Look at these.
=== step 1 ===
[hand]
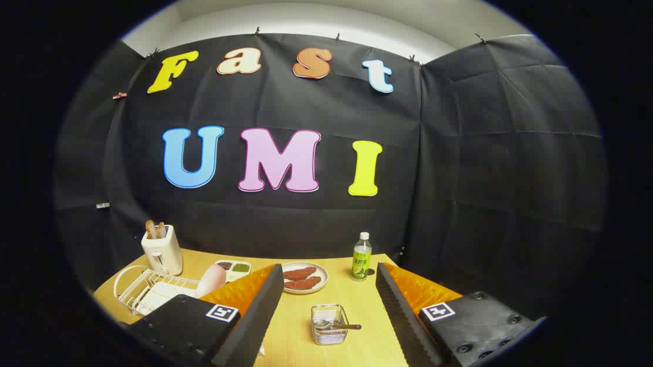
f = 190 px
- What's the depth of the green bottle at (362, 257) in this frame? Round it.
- The green bottle at (362, 257) lies at roughly 56 cm from the camera.
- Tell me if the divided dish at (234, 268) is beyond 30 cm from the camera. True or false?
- True
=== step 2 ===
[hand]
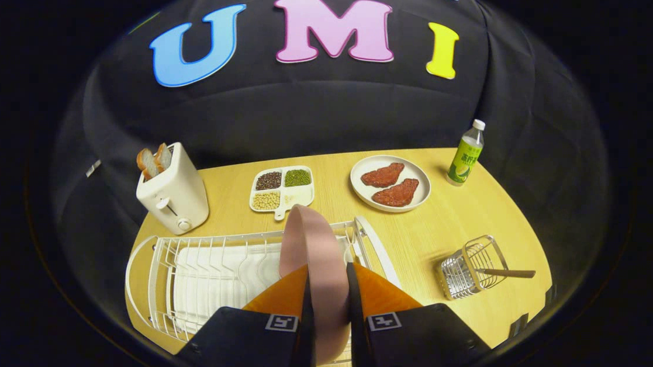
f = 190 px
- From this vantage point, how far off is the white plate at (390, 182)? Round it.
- The z-distance from the camera to the white plate at (390, 182) is 44 cm.
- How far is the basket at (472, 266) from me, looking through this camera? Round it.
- Along the camera's viewing axis, the basket at (472, 266) is 19 cm out.
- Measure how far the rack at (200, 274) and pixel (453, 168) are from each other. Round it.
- The actual distance between the rack at (200, 274) and pixel (453, 168) is close to 66 cm.
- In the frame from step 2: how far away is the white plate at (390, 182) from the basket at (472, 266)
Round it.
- distance from the basket at (472, 266) to the white plate at (390, 182) is roughly 29 cm
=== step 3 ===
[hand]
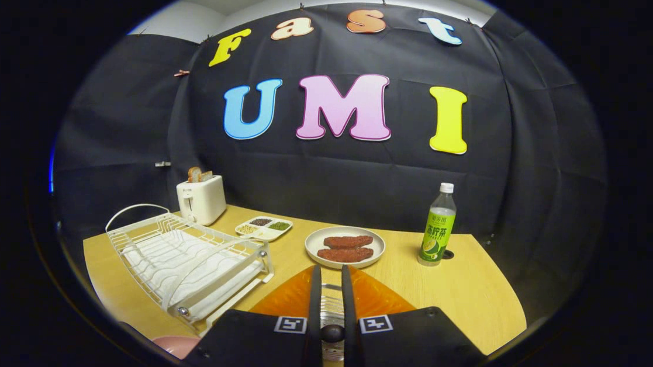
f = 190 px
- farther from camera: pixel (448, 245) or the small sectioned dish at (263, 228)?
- Between pixel (448, 245) and the small sectioned dish at (263, 228), the greater distance from the camera belongs to the small sectioned dish at (263, 228).
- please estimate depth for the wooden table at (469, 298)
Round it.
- The wooden table at (469, 298) is at a depth of 21 cm.
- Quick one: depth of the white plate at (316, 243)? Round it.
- The estimated depth of the white plate at (316, 243) from the camera is 47 cm.
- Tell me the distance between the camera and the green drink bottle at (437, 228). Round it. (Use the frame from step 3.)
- Measured from the camera, the green drink bottle at (437, 228) is 33 cm away.
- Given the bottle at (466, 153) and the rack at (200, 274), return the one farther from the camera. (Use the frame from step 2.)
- Comparing the rack at (200, 274) and the bottle at (466, 153), the more distant object is the bottle.
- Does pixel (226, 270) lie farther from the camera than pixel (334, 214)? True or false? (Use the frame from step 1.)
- False
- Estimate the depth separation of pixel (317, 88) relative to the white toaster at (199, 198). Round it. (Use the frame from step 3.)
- The depth gap between the white toaster at (199, 198) and the farther pixel (317, 88) is 13 cm.
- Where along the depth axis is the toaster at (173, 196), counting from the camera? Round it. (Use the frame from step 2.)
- The toaster at (173, 196) has a depth from the camera of 29 cm.
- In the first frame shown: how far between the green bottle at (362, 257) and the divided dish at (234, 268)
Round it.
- The distance separating the green bottle at (362, 257) and the divided dish at (234, 268) is roughly 47 cm.
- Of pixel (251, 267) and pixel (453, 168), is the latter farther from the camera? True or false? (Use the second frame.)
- True
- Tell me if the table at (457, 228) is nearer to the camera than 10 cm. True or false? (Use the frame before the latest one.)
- False
